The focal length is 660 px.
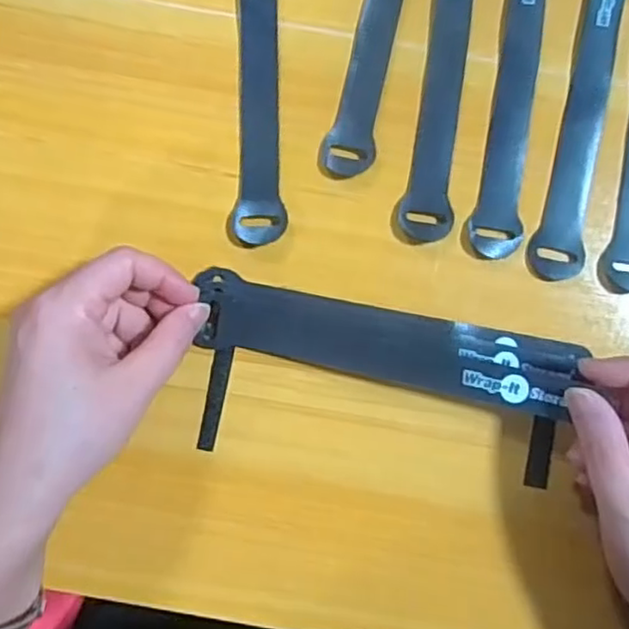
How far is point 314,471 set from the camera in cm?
33.3

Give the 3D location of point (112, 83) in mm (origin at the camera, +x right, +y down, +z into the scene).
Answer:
(-107, -122, 341)

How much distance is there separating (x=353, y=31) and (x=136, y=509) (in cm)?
26.7

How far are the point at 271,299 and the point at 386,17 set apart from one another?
16.3cm

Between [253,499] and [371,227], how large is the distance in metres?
0.15

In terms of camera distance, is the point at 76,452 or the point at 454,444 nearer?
the point at 76,452

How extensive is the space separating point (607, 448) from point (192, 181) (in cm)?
23.1

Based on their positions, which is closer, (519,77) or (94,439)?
(94,439)

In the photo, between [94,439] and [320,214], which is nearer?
[94,439]

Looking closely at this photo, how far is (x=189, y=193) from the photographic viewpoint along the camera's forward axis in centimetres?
33.6

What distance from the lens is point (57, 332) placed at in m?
0.27

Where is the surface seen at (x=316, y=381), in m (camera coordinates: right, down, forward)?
(0.001, 0.033, 0.333)

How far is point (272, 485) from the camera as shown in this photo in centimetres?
33.2

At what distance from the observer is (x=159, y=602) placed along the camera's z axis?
0.32 meters

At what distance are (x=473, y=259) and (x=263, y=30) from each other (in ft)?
0.54

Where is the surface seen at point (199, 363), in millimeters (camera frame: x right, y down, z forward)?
(-57, 24, 329)

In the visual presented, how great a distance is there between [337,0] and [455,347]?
0.639ft

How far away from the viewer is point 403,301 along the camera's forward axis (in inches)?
13.00

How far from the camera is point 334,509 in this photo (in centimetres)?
33.2

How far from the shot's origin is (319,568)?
331 mm

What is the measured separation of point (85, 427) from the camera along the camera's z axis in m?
0.27
